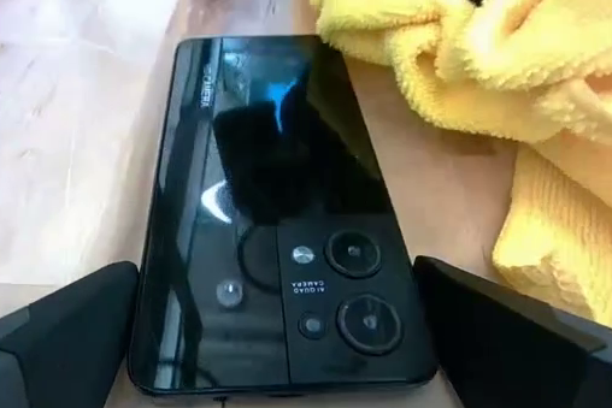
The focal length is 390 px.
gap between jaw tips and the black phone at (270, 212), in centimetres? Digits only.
2.0
